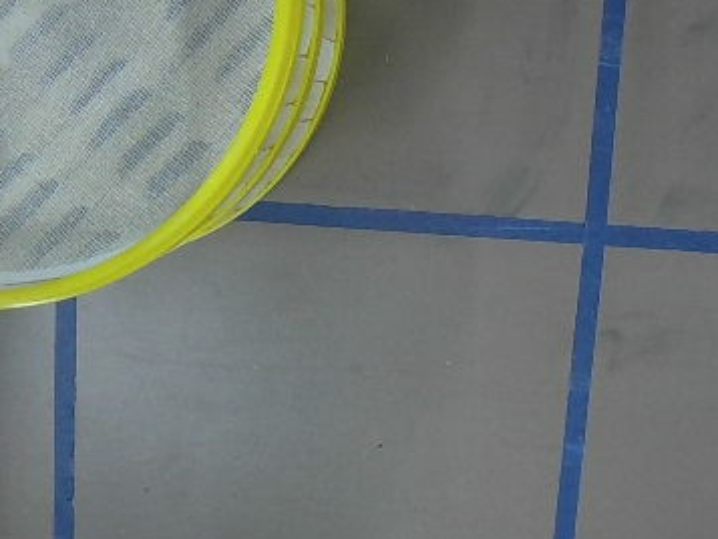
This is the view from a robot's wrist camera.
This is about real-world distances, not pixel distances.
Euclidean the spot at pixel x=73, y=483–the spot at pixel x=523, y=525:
9 inches
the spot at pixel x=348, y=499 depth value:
18 inches
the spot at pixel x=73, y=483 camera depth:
19 inches
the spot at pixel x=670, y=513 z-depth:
17 inches
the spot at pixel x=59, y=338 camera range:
18 inches
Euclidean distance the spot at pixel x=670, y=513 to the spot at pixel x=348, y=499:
6 inches
